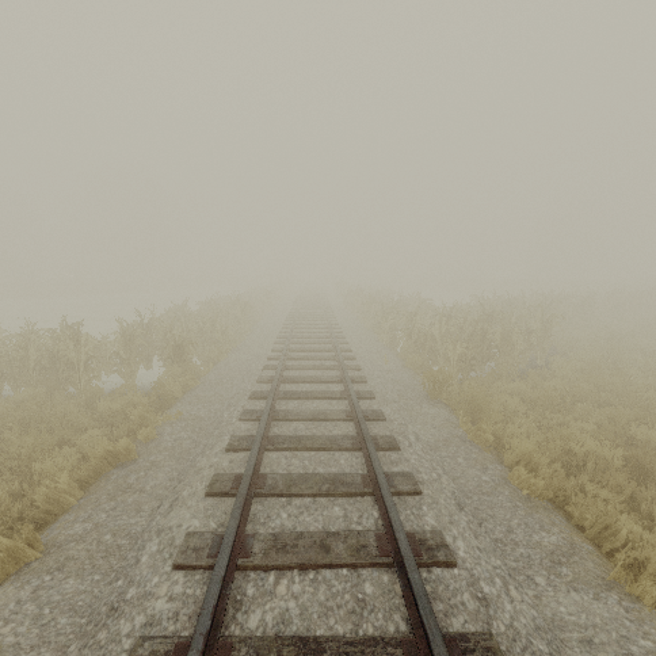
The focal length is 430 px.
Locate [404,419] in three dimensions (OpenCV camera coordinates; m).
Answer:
(1.35, 1.66, 7.62)

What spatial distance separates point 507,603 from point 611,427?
5785 mm

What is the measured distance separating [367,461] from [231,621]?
2.87m

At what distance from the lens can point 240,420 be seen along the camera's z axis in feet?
23.7

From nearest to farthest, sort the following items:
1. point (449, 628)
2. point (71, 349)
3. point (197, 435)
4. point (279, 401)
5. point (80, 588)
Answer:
1. point (449, 628)
2. point (80, 588)
3. point (197, 435)
4. point (279, 401)
5. point (71, 349)

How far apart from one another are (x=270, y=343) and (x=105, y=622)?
11.7m

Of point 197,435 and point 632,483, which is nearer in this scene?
point 632,483

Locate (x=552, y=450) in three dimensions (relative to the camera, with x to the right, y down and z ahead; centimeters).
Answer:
(346, 192, 662)

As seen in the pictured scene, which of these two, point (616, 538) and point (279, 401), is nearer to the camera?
point (616, 538)

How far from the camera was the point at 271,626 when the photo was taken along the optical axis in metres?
3.00

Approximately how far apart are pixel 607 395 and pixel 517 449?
4983 mm

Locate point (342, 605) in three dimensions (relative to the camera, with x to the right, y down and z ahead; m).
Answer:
(0.11, 2.19, 3.22)

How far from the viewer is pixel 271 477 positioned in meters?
5.15

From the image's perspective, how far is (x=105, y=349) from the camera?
1230 centimetres

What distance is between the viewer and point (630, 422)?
26.0 ft

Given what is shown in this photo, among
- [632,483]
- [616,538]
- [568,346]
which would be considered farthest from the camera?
[568,346]

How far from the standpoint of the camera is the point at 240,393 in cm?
891

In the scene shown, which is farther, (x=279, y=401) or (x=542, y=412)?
(x=542, y=412)

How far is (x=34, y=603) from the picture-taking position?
3.35 metres

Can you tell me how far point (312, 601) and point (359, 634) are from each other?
18.5 inches
